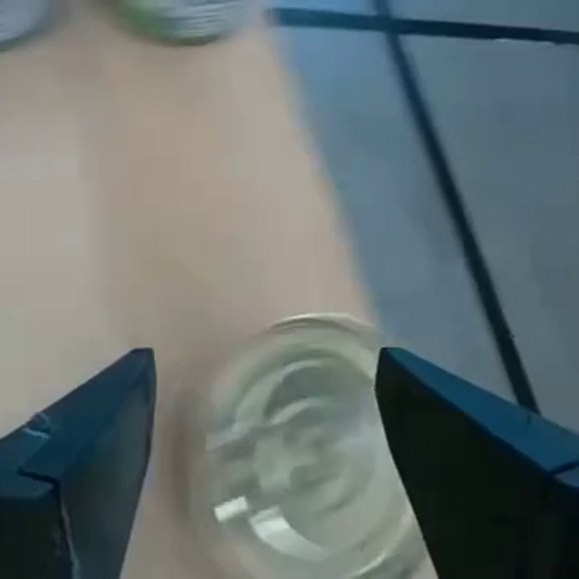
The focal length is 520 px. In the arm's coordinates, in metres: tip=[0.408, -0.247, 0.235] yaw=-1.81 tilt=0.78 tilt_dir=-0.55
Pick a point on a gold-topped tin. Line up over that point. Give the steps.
Gold-topped tin: pixel (303, 435)
Going straight down, the gripper lands at: (198, 420)
Gap right in the image ≈ 0.031 m
Gap up in the image ≈ -0.005 m
Image right, in the arm's axes = (cos(yaw), sin(yaw)) = (cos(-1.81), sin(-1.81)) = (-0.237, -0.972)
Image up, in the arm's axes = (-sin(yaw), cos(yaw)) = (0.972, -0.237)
Move = gap right × image right + gap up × image up = 0.031 × (-0.237, -0.972) + (-0.005) × (0.972, -0.237) = (-0.012, -0.029) m
Target = tip + move = (0.408, -0.247) + (-0.012, -0.029) = (0.396, -0.276) m
Length of the move = √((-0.012)² + (-0.029)²) = 0.031 m
Lined up already (within 0.02 m)? 0.031 ≥ 0.02, so no
